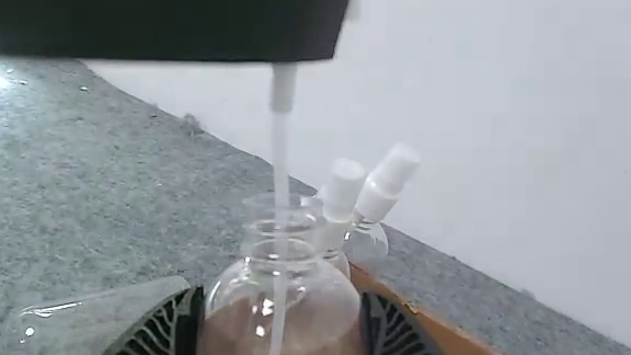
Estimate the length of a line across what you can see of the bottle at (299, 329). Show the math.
True size ≈ 4.0 cm
Opposite edges: (202, 329), (359, 329)
Size in the image = 359 − 202 = 157 px
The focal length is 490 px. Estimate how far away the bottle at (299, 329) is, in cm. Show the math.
Depth = focal length × true size / size in the image = 490 × 4.0 / 157 = 12.5 cm
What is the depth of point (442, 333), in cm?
29.5
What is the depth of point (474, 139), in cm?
44.5
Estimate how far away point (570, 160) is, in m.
0.41
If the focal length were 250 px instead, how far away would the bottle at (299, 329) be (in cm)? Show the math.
Depth = focal length × true size / size in the image = 250 × 4.0 / 157 = 6.4 cm
